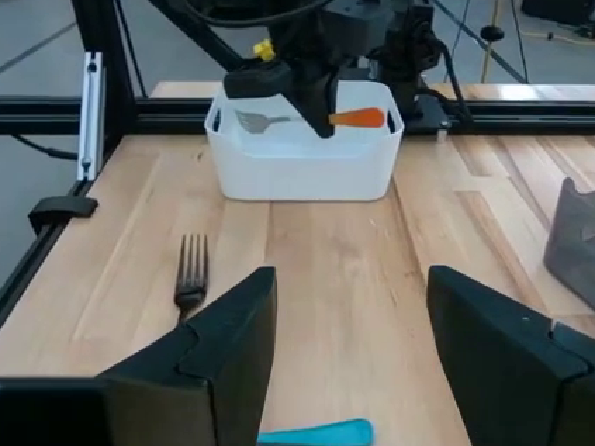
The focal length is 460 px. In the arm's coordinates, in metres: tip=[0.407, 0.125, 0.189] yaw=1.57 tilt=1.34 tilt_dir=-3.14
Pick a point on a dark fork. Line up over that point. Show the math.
Dark fork: at (194, 270)
Going straight down, the gripper lands: below the image
Gap right in the image ≈ -0.113 m
Gap up in the image ≈ 0.209 m
Image right, in the arm's axes = (cos(yaw), sin(yaw)) = (cos(1.57), sin(1.57)) = (0.001, 1.000)
Image up, in the arm's axes = (-sin(yaw), cos(yaw)) = (-1.000, 0.001)
Move = gap right × image right + gap up × image up = -0.113 × (0.001, 1.000) + 0.209 × (-1.000, 0.001) = (-0.209, -0.113) m
New position = tip + move = (0.407, 0.125) + (-0.209, -0.113) = (0.198, 0.012) m
Distance to move = √((-0.209)² + (-0.113)²) = 0.238 m
Lined up already (within 0.02 m)? 0.238 ≥ 0.02, so no
